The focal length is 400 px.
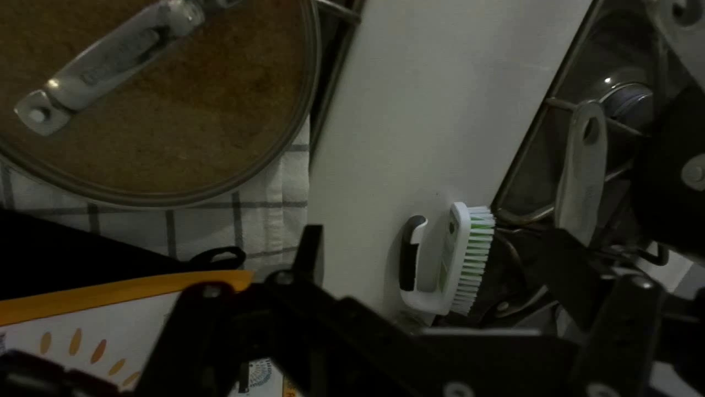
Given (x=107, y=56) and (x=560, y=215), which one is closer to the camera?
(x=107, y=56)

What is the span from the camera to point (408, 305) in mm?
361

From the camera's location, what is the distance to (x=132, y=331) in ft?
0.751

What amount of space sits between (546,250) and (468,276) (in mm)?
188

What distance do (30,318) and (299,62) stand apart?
19.6cm

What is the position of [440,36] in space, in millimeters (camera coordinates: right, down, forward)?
(62, -118, 292)

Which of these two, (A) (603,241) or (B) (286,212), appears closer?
(B) (286,212)

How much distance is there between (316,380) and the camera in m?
0.099

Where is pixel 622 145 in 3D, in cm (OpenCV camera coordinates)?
(24.6, -5.1, 37.2)

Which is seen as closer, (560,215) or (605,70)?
(560,215)

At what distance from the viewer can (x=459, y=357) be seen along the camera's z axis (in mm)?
87

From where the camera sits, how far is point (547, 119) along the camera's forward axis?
34.7cm

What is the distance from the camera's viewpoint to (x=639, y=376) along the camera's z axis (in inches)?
2.85

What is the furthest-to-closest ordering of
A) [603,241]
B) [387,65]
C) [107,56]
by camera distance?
1. [603,241]
2. [387,65]
3. [107,56]

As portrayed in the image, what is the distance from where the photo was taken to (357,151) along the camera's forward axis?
30.8 cm

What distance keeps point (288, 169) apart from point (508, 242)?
21.6cm

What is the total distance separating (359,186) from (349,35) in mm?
110

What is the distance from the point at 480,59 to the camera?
308 millimetres

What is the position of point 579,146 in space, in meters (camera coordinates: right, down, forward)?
(0.122, -0.029, 0.220)

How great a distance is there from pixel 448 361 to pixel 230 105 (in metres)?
0.184

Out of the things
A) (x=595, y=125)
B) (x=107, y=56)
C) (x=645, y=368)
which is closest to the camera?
(x=645, y=368)

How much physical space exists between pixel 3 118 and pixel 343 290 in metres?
0.256

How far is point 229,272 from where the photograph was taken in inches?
9.48
